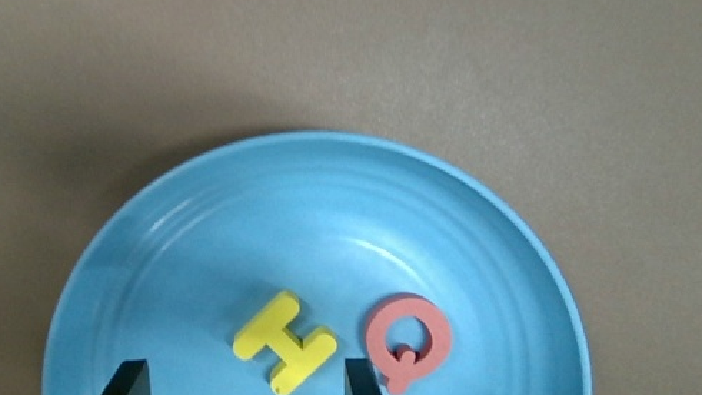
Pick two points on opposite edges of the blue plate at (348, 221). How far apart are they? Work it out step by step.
Physical span: about 18.7 cm
Edges: (44, 374), (562, 278)
Span in pixels = sqrt((562 - 44)^2 + (374 - 278)^2) = 527 px
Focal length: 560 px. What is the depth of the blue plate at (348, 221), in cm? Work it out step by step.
Distance from the camera = focal length * physical span / span in pixels = 560 * 18.7 / 527 = 19.9 cm
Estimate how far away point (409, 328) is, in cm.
21.2
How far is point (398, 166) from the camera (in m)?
0.20
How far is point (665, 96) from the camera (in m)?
0.21
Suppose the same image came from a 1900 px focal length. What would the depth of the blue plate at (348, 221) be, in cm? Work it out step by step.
Distance from the camera = focal length * physical span / span in pixels = 1900 * 18.7 / 527 = 67.4 cm
